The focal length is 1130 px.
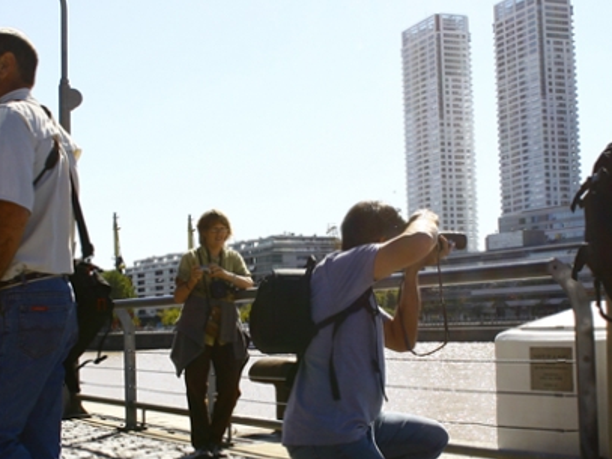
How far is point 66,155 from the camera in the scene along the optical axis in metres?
3.50

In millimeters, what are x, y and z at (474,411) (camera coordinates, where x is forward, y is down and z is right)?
(16547, 2689, 2486)

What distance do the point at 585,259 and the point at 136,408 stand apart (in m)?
6.77

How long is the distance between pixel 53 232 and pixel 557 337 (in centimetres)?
274

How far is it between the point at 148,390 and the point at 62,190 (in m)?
6.37

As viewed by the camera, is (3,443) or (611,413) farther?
(611,413)

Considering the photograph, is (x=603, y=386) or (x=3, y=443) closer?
(x=3, y=443)

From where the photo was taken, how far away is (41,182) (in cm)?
336

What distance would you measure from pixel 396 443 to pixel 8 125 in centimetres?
195

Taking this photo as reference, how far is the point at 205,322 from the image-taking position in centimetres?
742

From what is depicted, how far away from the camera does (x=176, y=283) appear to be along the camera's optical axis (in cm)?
756

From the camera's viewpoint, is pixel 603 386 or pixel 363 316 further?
pixel 603 386

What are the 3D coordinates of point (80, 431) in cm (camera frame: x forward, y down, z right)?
(951, 171, -191)

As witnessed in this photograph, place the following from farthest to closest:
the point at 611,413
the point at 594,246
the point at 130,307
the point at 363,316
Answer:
the point at 130,307 → the point at 611,413 → the point at 363,316 → the point at 594,246

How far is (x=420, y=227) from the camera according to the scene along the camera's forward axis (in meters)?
3.76

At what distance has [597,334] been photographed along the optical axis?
5112mm

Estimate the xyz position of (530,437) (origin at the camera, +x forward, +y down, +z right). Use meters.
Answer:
(5.34, 0.99, 1.07)

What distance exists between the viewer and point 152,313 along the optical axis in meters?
10.4

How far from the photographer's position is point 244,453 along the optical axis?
7406 millimetres

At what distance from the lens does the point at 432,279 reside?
5682 mm

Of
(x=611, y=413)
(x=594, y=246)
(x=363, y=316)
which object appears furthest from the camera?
(x=611, y=413)

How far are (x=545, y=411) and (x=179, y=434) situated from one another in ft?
14.4

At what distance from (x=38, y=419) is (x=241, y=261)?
14.4 feet
